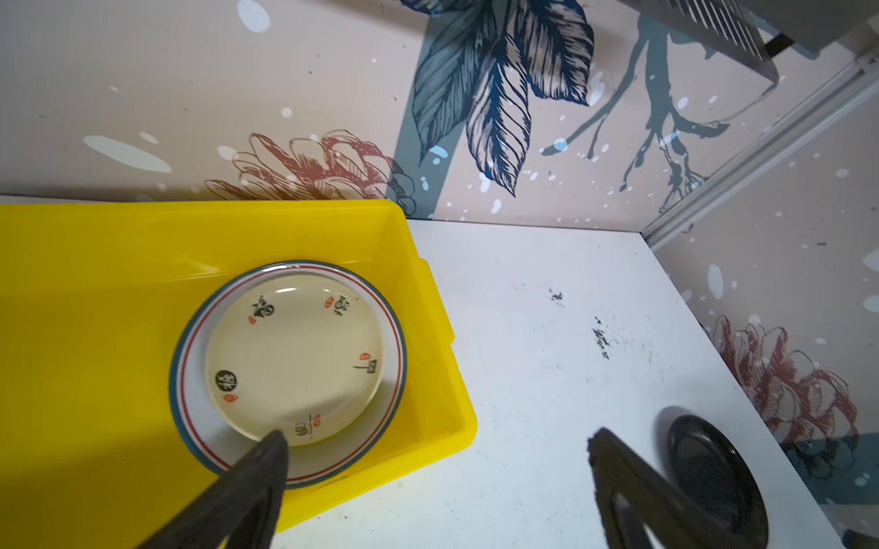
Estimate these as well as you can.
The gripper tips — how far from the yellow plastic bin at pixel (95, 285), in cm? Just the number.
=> 37.6
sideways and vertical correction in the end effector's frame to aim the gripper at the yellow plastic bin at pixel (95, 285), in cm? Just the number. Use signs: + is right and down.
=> -31.7, 5.6
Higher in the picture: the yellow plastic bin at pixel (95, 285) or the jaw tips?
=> the yellow plastic bin at pixel (95, 285)
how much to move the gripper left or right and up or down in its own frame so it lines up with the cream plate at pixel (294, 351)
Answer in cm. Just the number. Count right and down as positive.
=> -13.8, 11.7
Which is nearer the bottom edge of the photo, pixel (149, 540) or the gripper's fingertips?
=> pixel (149, 540)
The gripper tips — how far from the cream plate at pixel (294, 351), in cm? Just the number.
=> 25.3
